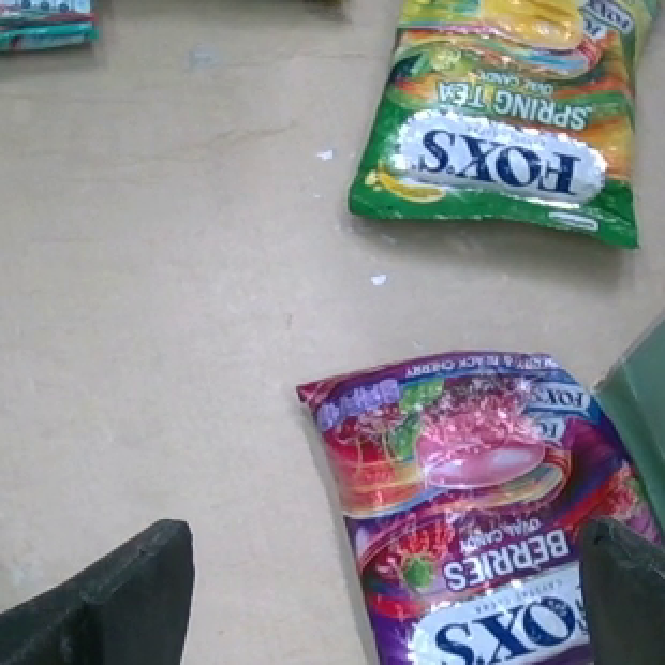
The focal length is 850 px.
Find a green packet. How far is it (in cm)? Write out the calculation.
Position in the image: (503, 121)
Endpoints: (390, 70), (633, 98)
Apparent size = sqrt((633 - 390)^2 + (98 - 70)^2) = 245 px
True size ≈ 11.8 cm
Distance = focal length * true size / apparent size = 850 * 11.8 / 245 = 40.9 cm
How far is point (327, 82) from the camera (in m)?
0.425
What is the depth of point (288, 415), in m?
0.383
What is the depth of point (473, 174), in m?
0.396
